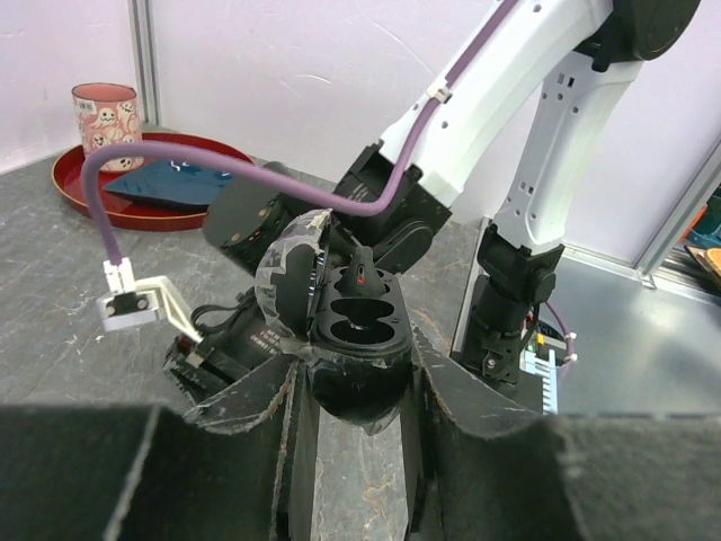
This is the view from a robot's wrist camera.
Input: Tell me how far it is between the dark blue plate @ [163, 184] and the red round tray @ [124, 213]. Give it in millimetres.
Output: Approx. 74 millimetres.
